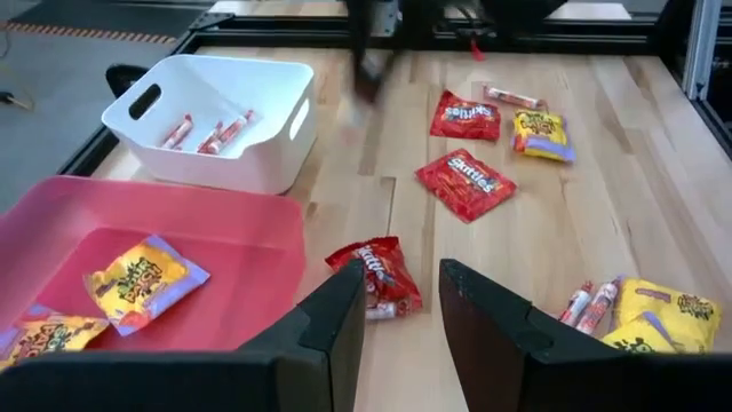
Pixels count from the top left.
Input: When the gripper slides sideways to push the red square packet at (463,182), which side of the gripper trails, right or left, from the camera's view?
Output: left
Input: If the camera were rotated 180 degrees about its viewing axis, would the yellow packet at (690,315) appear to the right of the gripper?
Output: no
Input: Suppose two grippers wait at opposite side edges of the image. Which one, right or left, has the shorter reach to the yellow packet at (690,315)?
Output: right
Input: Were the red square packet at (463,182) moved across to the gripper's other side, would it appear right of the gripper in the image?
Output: no
